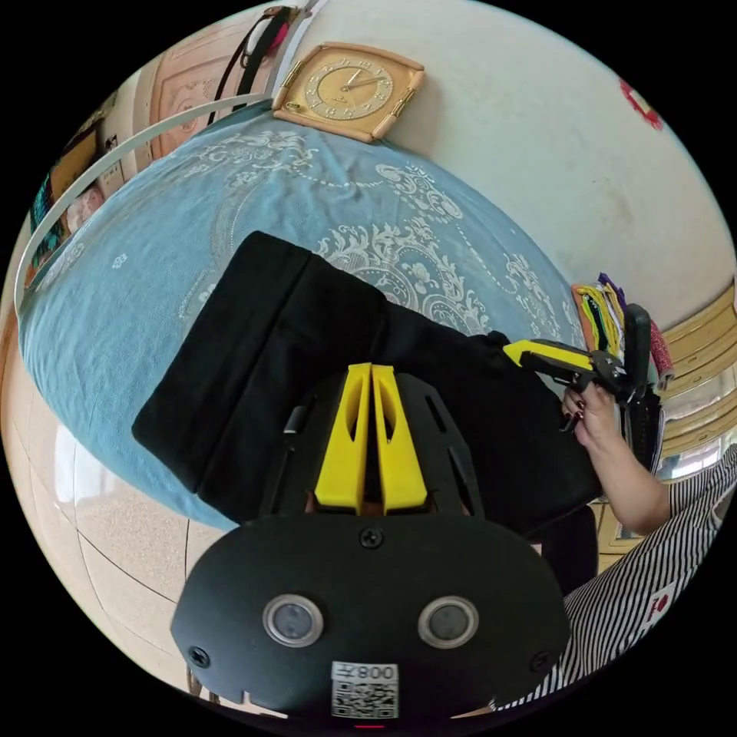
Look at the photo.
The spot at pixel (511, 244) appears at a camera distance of 54 cm.
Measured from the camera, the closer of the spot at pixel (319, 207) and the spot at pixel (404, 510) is the spot at pixel (404, 510).
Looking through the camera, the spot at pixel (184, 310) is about 16 cm away.
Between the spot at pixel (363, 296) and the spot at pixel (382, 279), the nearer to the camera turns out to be the spot at pixel (363, 296).
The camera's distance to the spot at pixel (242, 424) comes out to 13 cm.
